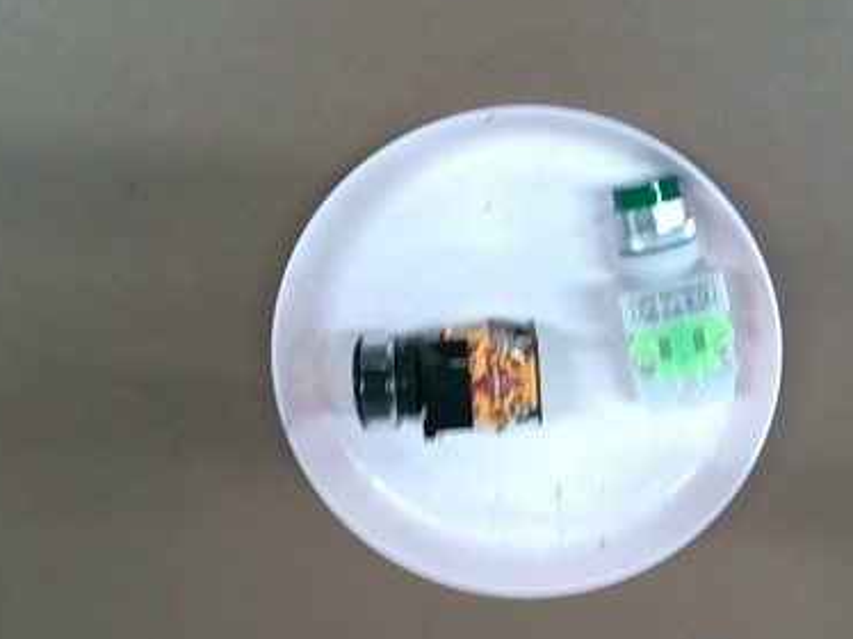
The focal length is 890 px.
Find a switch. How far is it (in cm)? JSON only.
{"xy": [450, 379], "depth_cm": 31.1}
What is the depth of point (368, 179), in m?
0.311
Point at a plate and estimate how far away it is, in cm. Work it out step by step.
Position in the image: (432, 217)
Edge pixels: (349, 175), (704, 530)
Span in pixels = √((704 − 349)² + (530 − 175)²) = 502 px
Actual span ≈ 18.7 cm
Depth = focal length × actual span / span in pixels = 890 × 18.7 / 502 = 33.2 cm
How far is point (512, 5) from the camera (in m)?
0.306
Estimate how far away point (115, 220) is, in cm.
33.2
